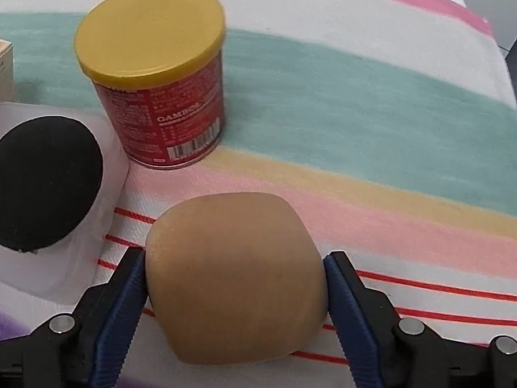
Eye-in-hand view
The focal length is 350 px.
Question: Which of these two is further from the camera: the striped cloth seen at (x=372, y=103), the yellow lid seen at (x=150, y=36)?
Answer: striped cloth

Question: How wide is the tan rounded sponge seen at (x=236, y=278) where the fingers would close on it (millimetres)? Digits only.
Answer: 56

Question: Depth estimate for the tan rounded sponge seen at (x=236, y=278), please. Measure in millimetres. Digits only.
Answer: 102

